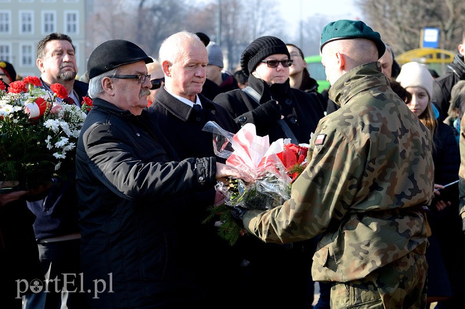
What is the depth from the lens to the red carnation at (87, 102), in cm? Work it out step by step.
Edges: (86, 96), (86, 110)
Physical size across the line of sight ~ 11.1 cm
Apparent size = 110 - 96 = 14 px
Focal length ~ 590 px
Distance from the camera = focal length * physical size / apparent size = 590 * 11.1 / 14 = 467.8 cm
